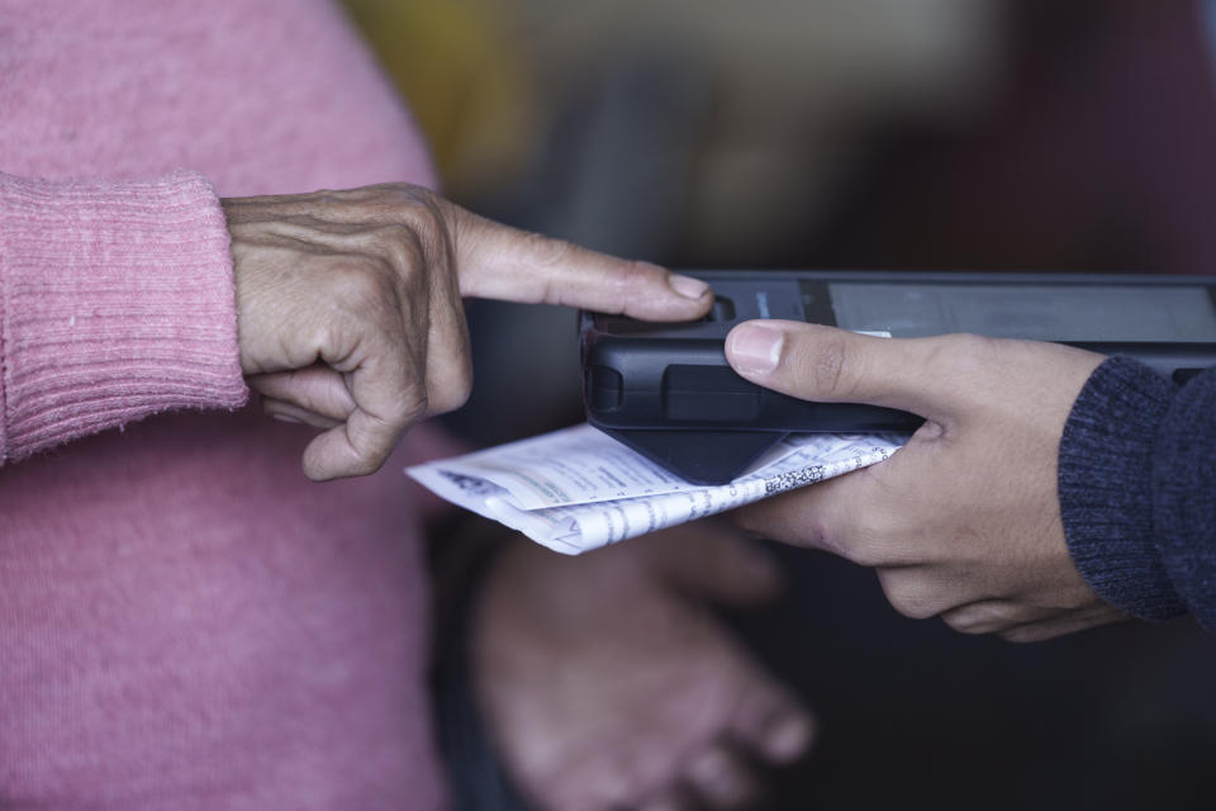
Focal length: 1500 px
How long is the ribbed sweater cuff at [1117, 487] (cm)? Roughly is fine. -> 7 cm
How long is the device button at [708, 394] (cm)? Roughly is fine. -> 3 cm
